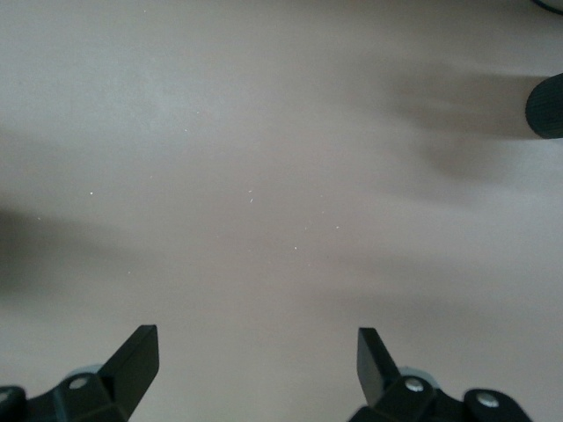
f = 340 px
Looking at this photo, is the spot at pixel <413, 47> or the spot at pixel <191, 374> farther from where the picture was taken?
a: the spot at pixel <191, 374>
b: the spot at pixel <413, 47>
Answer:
a
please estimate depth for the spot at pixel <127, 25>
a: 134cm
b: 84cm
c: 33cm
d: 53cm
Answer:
d
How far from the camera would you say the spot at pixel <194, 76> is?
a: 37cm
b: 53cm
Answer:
b
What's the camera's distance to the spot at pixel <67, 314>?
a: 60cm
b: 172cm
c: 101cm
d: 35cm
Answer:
a
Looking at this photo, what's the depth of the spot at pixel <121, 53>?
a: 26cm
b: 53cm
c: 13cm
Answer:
b
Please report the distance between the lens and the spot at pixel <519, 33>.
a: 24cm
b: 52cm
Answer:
b
